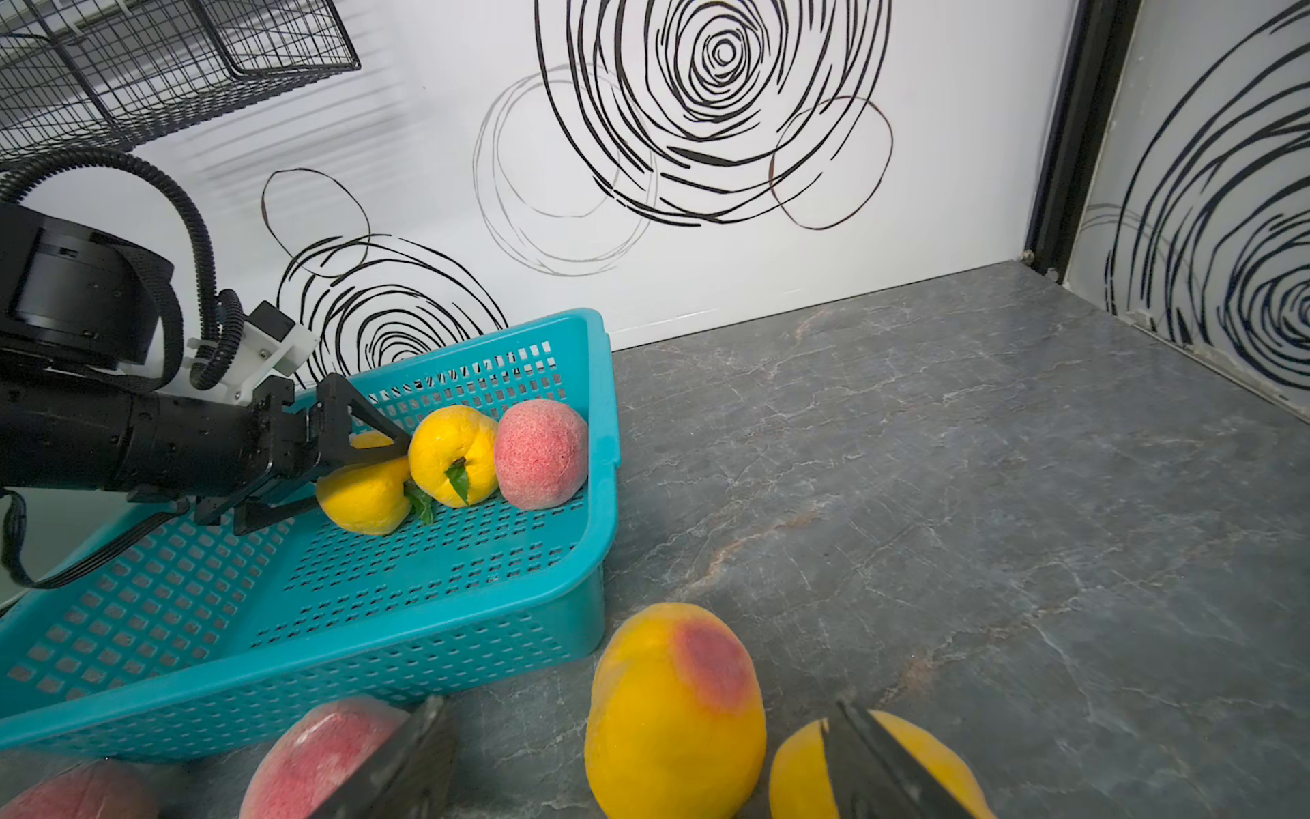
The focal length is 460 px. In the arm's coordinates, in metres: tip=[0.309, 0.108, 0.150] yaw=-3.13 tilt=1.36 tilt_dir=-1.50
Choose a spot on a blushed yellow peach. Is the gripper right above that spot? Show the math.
Blushed yellow peach: at (673, 709)
Going straight down, the gripper lands at: (733, 805)
Error right in the picture: about -0.015 m
Error up in the picture: about 0.022 m
Picture right, in the arm's axes = (cos(yaw), sin(yaw)) = (cos(-3.13), sin(-3.13)) = (-1.000, -0.012)
Picture up, in the arm's axes = (-sin(yaw), cos(yaw)) = (0.012, -1.000)
Move = error right * picture right + error up * picture up = -0.015 * (-1.000, -0.012) + 0.022 * (0.012, -1.000) = (0.015, -0.022) m
Target = tip + move = (0.309, 0.108) + (0.015, -0.022) = (0.324, 0.086) m
Distance to move = sqrt(0.015^2 + (-0.022)^2) = 0.027 m
Lined up (within 0.02 m)? 0.027 >= 0.02, so no
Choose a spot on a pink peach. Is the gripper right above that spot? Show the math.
Pink peach: at (540, 454)
Going straight down, the gripper lands at: (733, 805)
Error right in the picture: about -0.108 m
Error up in the picture: about 0.189 m
Picture right, in the arm's axes = (cos(yaw), sin(yaw)) = (cos(-3.13), sin(-3.13)) = (-1.000, -0.012)
Picture up, in the arm's axes = (-sin(yaw), cos(yaw)) = (0.012, -1.000)
Move = error right * picture right + error up * picture up = -0.108 * (-1.000, -0.012) + 0.189 * (0.012, -1.000) = (0.110, -0.188) m
Target = tip + move = (0.309, 0.108) + (0.110, -0.188) = (0.419, -0.080) m
Distance to move = sqrt(0.110^2 + (-0.188)^2) = 0.218 m
Lined up (within 0.02 m)? 0.218 >= 0.02, so no
